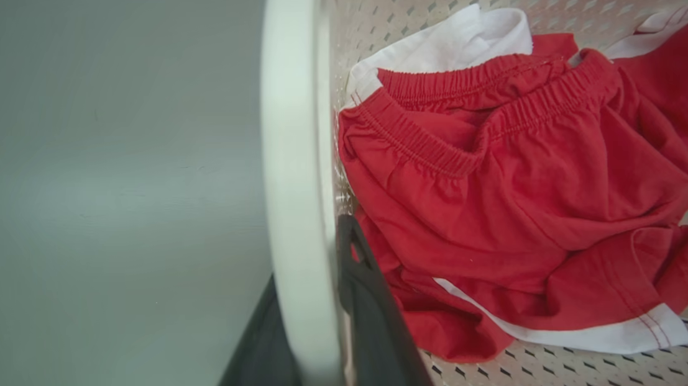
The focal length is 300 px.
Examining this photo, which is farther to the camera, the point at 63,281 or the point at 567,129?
the point at 63,281

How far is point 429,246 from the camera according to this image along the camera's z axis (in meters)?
0.171

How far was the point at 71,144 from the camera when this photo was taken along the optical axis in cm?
34.7

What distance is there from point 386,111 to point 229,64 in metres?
0.285

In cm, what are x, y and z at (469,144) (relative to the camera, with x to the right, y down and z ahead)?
(6.9, -2.7, 17.2)

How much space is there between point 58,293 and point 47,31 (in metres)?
0.325

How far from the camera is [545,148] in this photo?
0.549 feet

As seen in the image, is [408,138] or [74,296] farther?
[74,296]

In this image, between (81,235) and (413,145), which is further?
(81,235)

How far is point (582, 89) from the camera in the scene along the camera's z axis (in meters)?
0.170

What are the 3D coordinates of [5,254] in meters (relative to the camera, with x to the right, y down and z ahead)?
(-0.419, 0.074, 0.322)

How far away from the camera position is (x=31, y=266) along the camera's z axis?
0.330 m

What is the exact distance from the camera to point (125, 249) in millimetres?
353

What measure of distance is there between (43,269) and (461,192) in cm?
47.9

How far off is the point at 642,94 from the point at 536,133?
8.6 centimetres

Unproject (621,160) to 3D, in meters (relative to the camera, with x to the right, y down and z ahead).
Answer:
(0.163, -0.019, 0.182)

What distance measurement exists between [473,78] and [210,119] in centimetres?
30.4

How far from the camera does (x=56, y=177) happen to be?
0.345 m

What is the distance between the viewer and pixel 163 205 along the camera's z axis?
35.9 centimetres

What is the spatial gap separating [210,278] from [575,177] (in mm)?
352

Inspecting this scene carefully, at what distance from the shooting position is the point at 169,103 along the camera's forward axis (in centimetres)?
36.0
